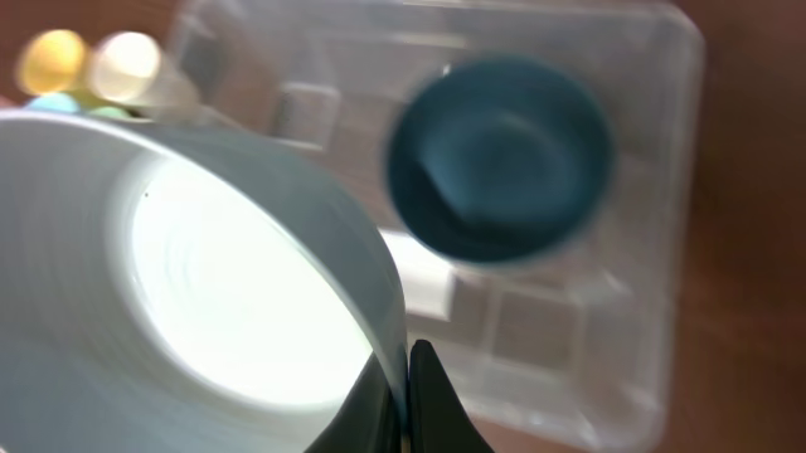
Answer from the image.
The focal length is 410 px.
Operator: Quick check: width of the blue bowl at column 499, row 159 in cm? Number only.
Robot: 16.0
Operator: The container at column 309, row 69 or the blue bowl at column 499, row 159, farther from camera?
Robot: container
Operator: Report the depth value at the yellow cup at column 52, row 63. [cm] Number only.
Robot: 45.5
